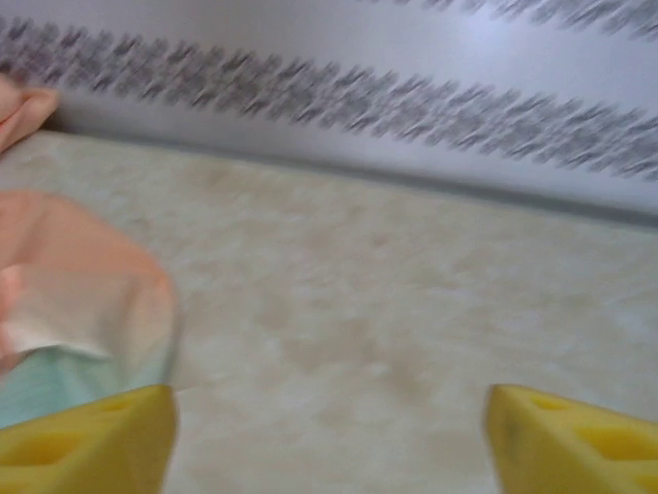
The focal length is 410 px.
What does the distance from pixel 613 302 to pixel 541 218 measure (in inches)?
4.33

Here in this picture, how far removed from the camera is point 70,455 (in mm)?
62

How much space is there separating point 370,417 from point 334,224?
7.38 inches

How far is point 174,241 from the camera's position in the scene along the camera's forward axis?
36.9 centimetres

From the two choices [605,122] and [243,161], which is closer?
[605,122]

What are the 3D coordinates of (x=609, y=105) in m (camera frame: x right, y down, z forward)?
(0.270, -0.136, 0.388)

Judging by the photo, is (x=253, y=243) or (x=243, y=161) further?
(x=243, y=161)

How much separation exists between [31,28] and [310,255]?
0.382m

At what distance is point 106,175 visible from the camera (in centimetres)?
42.5

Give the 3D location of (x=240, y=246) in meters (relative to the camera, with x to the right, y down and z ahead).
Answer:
(-0.081, 0.000, 0.372)

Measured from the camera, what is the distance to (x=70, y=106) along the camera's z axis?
0.485 m

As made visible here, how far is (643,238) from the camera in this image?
1.383 feet

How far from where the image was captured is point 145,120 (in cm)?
48.2

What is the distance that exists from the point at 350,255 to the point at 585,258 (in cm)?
23.1

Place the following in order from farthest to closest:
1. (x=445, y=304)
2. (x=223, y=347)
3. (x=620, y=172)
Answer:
(x=620, y=172) > (x=445, y=304) > (x=223, y=347)

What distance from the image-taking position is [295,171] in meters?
0.470

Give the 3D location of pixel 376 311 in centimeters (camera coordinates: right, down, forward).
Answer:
(3.9, 5.3, 33.4)

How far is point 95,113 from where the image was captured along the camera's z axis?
1.591ft

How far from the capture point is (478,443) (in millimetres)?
268

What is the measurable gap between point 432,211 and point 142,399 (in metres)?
0.380

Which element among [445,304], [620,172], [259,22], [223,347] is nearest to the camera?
[223,347]

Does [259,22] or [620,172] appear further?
[620,172]

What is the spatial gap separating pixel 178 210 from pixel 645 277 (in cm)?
45.4
